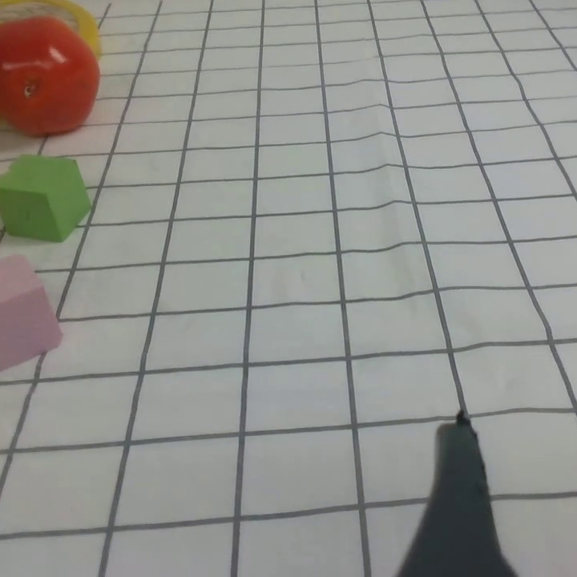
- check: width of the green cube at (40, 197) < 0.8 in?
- no
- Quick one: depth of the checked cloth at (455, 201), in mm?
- approx. 440 mm
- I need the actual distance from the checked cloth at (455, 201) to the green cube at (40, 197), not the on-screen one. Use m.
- approx. 0.238 m
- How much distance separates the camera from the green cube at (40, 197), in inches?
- approx. 15.8 in
